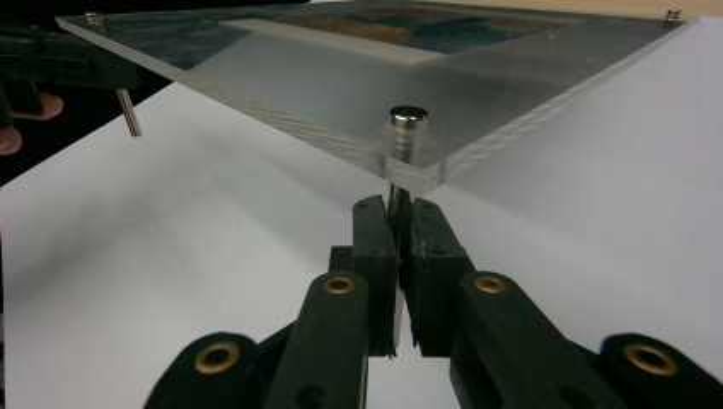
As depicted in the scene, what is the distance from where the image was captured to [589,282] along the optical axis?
0.166 metres

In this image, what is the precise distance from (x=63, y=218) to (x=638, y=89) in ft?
1.515

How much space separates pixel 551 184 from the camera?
207mm

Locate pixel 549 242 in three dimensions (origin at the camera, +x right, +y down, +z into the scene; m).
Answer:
(0.094, 0.019, 0.184)

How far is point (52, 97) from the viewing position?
9.39 inches

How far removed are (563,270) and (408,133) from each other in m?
0.143

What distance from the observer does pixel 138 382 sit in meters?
0.196

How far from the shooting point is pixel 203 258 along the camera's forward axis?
0.245 metres

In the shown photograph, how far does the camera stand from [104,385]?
20.0 centimetres

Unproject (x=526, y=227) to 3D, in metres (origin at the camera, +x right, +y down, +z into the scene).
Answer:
(0.086, 0.012, 0.193)

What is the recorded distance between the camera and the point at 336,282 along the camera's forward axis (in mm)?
69

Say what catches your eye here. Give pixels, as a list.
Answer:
- panel [340, 101]

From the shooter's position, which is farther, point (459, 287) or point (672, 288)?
point (672, 288)

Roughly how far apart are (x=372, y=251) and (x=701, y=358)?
147 mm

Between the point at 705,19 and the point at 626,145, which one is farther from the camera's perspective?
the point at 705,19

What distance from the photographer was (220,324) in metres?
0.206

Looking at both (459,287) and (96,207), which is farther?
(96,207)

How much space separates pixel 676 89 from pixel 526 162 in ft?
0.346
